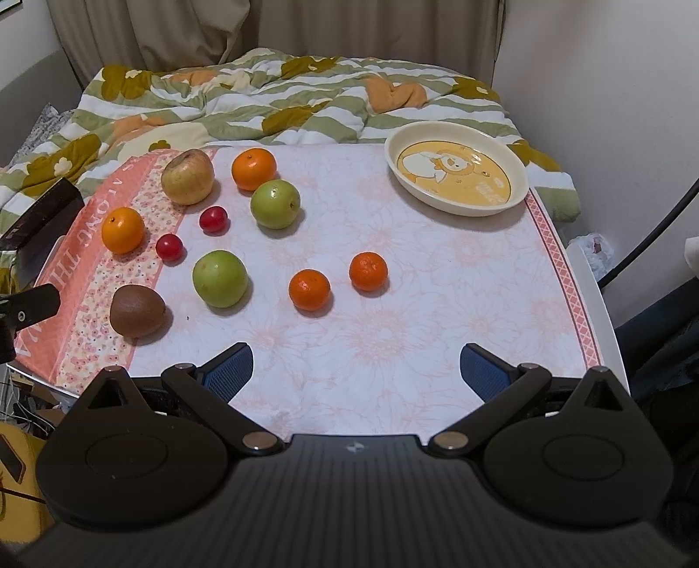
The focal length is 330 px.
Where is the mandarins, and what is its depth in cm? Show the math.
Location: (309, 289)
Opposite edges: (309, 269), (309, 312)
Apparent span = 312 - 269 = 43 px
Actual span ≈ 3.8 cm
Depth = focal length × actual span / apparent span = 330 × 3.8 / 43 = 29.2 cm
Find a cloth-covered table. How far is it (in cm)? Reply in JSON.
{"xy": [393, 350], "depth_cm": 27.8}
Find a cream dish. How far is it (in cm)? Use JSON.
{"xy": [457, 174], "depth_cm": 42.0}
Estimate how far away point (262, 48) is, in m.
1.19
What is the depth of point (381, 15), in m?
1.12
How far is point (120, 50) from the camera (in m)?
1.00
